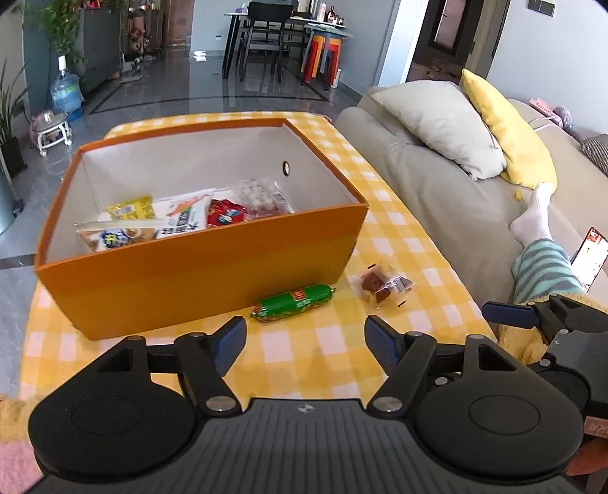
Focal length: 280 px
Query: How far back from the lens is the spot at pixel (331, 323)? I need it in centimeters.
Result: Around 29.2 centimeters.
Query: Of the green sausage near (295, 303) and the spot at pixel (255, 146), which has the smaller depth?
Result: The green sausage near (295, 303).
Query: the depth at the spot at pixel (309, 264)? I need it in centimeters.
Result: Around 27.7 centimeters.
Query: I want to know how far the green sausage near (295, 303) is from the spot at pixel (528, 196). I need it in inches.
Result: Around 30.9 inches.
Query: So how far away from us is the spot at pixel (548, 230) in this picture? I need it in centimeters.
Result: Around 44.5 centimeters.
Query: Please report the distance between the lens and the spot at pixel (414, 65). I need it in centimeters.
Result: Around 264.2 centimeters.
